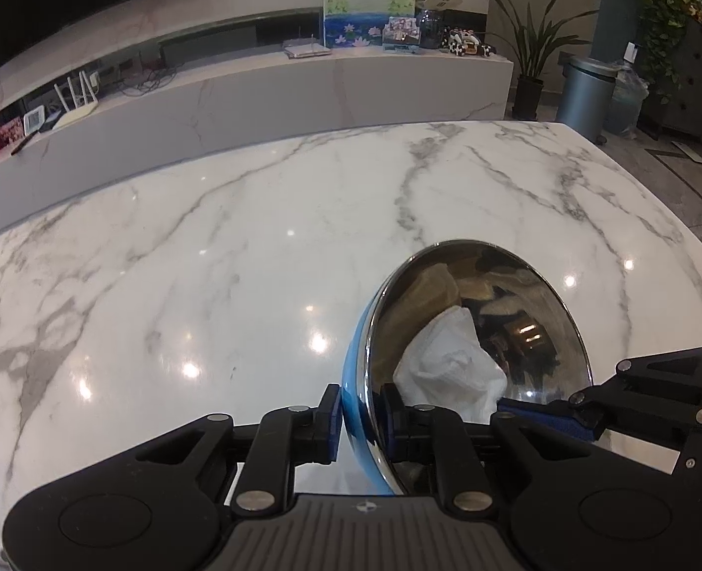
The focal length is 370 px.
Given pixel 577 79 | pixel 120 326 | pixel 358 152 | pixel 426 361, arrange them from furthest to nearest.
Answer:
pixel 577 79, pixel 358 152, pixel 120 326, pixel 426 361

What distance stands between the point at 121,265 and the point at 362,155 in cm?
28.5

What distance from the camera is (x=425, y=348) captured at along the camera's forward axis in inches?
6.20

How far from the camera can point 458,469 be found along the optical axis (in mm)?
68

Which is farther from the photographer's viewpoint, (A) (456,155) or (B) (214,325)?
(A) (456,155)

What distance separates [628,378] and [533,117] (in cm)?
176.1

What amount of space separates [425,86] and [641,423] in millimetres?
1463

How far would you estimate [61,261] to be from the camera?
1.014 feet

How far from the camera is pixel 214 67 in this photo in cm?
118.0

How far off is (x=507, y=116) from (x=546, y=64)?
440 millimetres

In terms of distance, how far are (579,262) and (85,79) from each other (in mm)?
1674

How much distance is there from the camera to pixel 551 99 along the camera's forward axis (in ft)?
5.276

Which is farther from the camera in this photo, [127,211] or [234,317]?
[127,211]

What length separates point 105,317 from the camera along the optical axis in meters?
0.257

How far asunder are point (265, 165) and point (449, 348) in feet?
1.069

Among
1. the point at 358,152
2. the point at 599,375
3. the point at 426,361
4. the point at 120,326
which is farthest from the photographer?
the point at 358,152

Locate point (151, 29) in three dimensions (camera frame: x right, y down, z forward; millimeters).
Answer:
(-781, -1006, 1022)

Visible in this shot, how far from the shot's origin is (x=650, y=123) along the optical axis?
164.7cm

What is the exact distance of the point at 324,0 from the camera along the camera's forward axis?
1.132 metres

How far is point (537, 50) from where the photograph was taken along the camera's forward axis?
1258 mm

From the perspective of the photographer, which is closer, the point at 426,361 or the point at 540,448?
the point at 540,448

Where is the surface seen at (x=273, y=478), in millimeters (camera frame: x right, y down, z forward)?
(-16, 38, 65)

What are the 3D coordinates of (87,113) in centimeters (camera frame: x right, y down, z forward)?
(-97.7, -65.0, 100.1)
